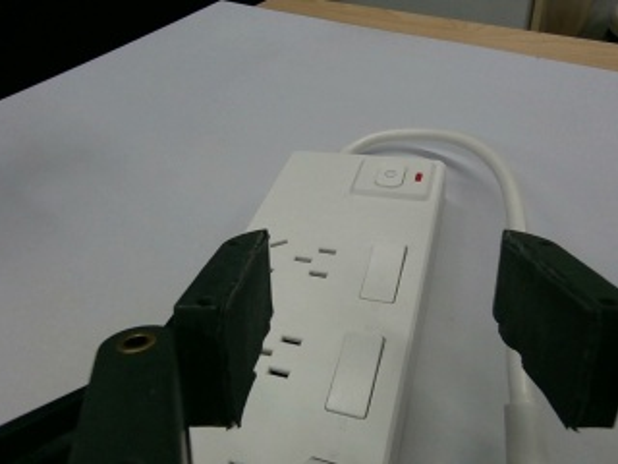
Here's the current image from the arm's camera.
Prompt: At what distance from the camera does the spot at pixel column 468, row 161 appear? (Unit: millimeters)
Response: 242

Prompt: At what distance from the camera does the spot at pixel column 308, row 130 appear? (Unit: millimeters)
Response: 298

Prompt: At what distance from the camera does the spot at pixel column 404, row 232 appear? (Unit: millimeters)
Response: 179

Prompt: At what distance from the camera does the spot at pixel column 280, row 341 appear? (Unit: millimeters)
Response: 155

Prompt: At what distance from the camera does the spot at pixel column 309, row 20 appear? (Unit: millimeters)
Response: 454

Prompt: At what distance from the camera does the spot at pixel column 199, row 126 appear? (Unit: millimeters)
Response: 329

